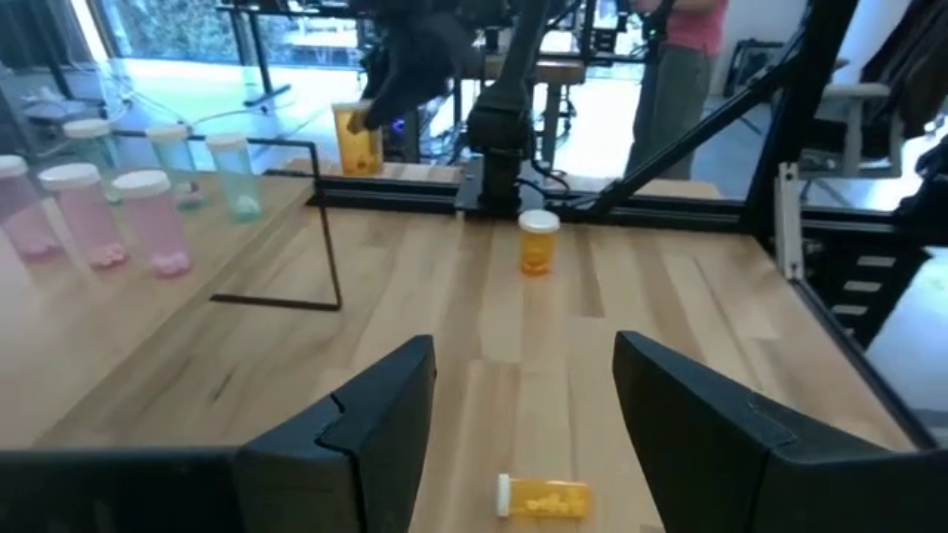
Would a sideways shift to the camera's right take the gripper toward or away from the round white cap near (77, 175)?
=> Away from.
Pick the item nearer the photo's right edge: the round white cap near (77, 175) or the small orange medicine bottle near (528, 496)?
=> The small orange medicine bottle.
